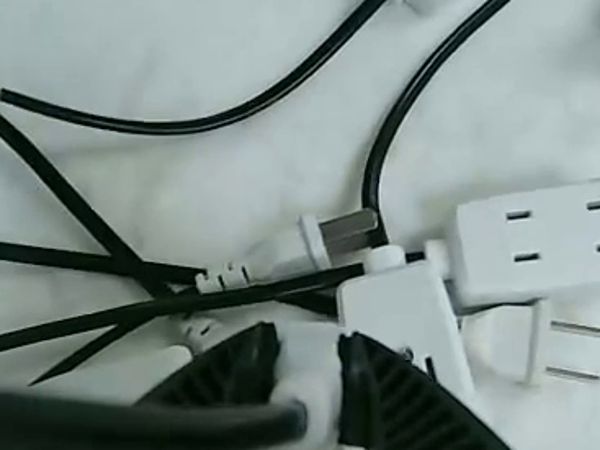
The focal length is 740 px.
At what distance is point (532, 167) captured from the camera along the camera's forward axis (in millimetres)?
224

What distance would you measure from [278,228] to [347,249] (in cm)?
2.5

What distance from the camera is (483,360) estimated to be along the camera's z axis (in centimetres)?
20.3

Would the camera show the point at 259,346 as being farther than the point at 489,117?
No

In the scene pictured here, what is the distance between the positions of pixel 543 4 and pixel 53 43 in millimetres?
163

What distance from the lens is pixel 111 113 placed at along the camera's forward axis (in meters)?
0.241

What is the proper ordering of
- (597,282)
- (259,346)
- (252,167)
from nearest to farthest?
(259,346)
(597,282)
(252,167)

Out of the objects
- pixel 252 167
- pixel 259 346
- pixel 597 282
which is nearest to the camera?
pixel 259 346

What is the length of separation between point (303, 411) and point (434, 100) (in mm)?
141

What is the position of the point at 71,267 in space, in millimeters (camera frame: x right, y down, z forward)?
(-67, 13, 219)

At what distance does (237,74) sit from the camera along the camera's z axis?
244 millimetres

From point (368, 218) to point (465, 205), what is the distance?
0.027 metres

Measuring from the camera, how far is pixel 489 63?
0.239 meters

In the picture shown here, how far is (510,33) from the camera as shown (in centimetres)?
24.3

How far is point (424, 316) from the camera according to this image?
0.608 feet

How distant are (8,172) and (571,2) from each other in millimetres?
189

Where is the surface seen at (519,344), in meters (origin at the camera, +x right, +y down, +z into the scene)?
(0.061, 0.033, 0.202)

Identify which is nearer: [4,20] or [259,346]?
[259,346]

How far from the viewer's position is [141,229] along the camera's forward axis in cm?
22.5

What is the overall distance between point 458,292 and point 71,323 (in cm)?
10.9

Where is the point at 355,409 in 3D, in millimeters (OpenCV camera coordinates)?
(9, 31, 122)

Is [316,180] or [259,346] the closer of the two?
[259,346]

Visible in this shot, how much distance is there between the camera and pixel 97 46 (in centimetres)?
25.1
